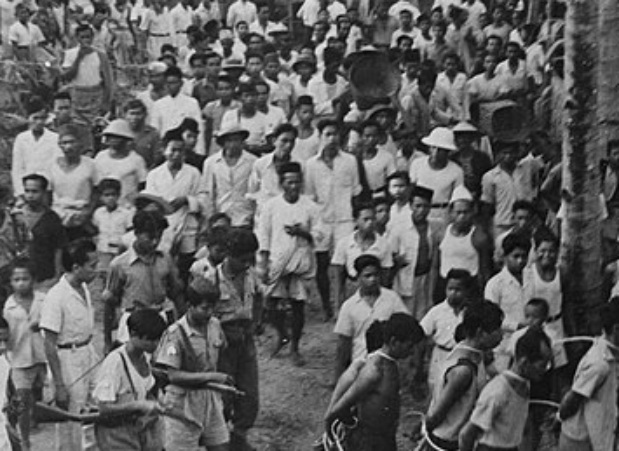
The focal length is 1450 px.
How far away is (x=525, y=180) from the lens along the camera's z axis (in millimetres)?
10974

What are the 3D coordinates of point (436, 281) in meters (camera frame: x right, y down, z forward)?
(0.91, 0.40, 10.38)

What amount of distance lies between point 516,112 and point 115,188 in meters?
4.68

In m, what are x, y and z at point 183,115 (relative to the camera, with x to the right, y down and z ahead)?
(-1.08, -0.95, 12.53)

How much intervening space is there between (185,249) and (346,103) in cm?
354

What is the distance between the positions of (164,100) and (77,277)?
4.48 metres

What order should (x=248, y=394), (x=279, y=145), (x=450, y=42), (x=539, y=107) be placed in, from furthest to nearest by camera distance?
(x=450, y=42) → (x=539, y=107) → (x=279, y=145) → (x=248, y=394)

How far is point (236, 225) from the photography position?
1097 cm

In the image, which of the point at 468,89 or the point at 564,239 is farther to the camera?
the point at 468,89

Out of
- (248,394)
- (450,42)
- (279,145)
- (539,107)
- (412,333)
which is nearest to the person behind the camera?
(412,333)

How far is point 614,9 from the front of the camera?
9.41 meters

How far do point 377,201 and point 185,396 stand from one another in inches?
106

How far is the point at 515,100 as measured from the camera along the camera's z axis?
46.0ft

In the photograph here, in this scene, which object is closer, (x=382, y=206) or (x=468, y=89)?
(x=382, y=206)

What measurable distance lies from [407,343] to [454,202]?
2.56 metres

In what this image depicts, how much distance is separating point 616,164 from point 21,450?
5.11 m

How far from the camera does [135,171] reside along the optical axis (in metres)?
10.9

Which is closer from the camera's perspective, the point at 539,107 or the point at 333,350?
the point at 333,350

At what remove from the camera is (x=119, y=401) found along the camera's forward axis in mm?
7363

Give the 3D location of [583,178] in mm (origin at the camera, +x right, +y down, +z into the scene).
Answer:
(1784, -307, 9415)

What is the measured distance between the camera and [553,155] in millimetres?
11659

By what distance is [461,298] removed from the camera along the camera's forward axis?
8.62 m

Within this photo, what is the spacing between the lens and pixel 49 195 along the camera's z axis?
10.5 m
